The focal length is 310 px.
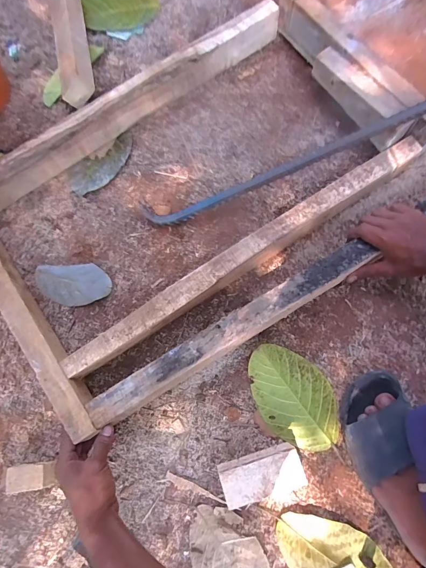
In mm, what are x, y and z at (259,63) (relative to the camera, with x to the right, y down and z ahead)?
(93, -441, 724)

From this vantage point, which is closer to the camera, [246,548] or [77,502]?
[77,502]

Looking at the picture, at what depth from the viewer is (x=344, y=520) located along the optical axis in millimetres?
423

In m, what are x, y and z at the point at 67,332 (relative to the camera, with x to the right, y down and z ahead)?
(-0.254, 0.091, 0.531)

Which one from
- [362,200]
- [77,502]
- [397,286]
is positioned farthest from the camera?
[362,200]

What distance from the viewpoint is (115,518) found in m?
0.337

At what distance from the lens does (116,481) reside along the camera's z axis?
1.461 feet

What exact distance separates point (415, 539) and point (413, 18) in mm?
950

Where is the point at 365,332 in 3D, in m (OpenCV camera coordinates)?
(0.256, 0.088, 0.525)

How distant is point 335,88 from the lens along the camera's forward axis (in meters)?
0.634

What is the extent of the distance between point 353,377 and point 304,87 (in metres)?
0.582

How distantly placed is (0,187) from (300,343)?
0.590 meters

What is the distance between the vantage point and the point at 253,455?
0.446 metres

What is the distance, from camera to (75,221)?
605 millimetres

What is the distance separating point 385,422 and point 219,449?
0.251 meters

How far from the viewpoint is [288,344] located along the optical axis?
1.704ft

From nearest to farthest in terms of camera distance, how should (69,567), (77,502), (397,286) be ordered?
(77,502), (69,567), (397,286)

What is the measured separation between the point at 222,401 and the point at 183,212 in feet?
1.110

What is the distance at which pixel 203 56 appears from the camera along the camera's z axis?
2.170ft

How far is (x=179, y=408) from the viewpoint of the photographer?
0.488 metres

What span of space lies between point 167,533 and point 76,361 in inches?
11.74

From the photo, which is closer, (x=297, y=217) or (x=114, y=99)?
(x=297, y=217)

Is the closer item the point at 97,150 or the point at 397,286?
the point at 397,286
